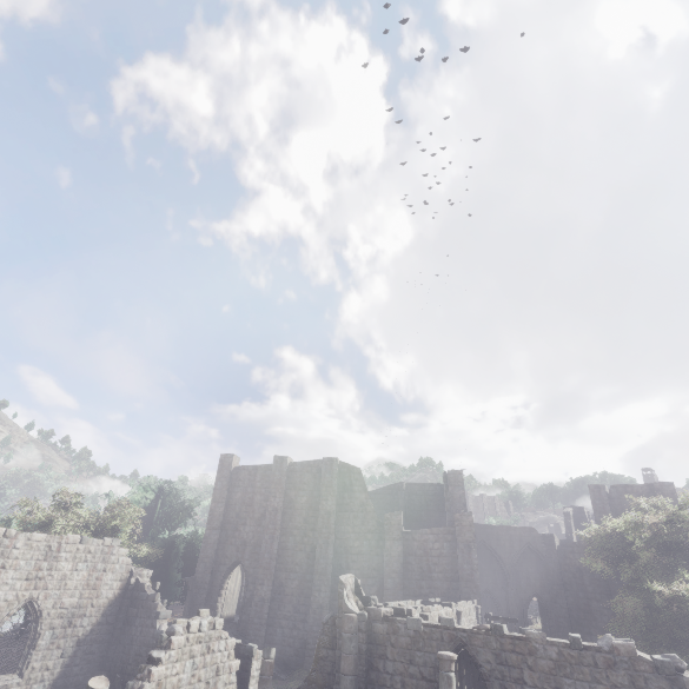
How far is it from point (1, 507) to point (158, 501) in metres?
39.3

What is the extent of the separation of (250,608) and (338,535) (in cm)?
789

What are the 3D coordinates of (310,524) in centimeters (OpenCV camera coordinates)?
(-261, 1433, 2830)

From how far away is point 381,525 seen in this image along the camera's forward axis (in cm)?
2730

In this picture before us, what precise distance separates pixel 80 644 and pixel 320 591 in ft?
45.3

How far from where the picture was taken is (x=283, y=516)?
95.2 ft

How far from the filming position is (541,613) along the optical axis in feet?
102

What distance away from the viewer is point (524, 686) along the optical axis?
12.2 metres

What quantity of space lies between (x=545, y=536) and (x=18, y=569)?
37894 millimetres

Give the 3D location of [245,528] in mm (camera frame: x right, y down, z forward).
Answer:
(-7789, 15018, 29140)

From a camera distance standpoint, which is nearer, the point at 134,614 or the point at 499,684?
the point at 499,684

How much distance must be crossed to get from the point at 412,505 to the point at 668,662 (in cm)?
2615

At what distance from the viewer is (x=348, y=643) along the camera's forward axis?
1463 cm

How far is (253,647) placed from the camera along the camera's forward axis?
54.4 feet

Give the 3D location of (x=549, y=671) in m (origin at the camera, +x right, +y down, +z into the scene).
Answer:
(6.88, 11.21, 12.10)

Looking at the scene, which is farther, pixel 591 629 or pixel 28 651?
pixel 591 629

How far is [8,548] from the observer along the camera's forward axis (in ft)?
57.5

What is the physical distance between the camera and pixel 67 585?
62.9ft

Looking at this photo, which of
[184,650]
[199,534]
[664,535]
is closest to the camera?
[184,650]

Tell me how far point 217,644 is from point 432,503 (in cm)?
2501

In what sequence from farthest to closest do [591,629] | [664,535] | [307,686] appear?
[591,629], [664,535], [307,686]

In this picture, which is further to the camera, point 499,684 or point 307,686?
point 307,686

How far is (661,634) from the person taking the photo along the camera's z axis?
16299 mm
